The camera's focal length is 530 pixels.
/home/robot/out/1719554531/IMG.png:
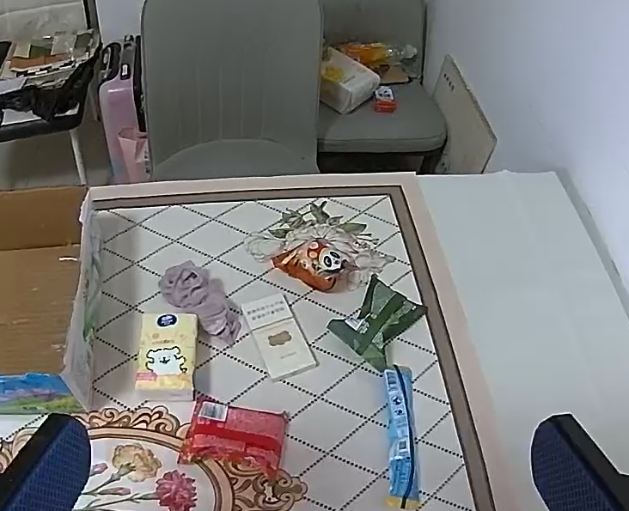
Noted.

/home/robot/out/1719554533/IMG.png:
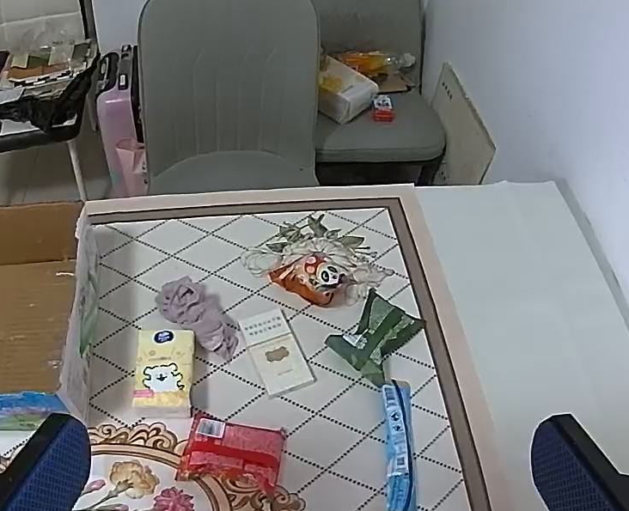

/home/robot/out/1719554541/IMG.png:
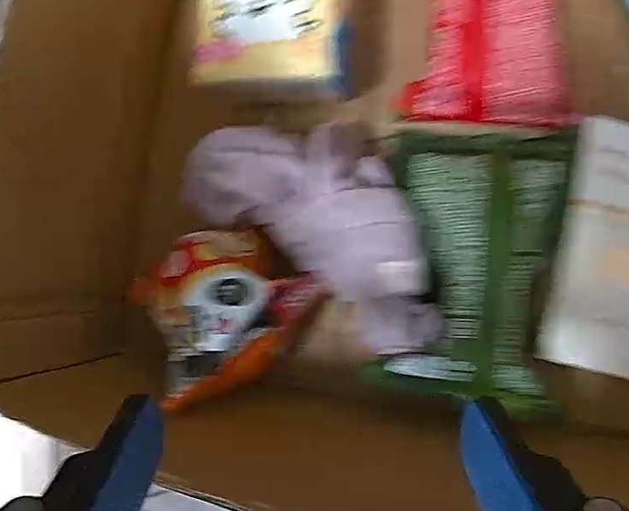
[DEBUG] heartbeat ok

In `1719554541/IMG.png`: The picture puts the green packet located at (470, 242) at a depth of 0.180 m.
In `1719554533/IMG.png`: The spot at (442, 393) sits 0.608 m from the camera.
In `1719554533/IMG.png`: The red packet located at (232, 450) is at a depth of 0.512 m.
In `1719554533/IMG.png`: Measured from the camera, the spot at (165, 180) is 1.150 m away.
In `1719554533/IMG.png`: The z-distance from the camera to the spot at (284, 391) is 0.589 m.
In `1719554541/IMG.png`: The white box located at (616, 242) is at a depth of 0.188 m.
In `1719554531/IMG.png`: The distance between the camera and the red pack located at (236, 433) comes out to 0.520 m.
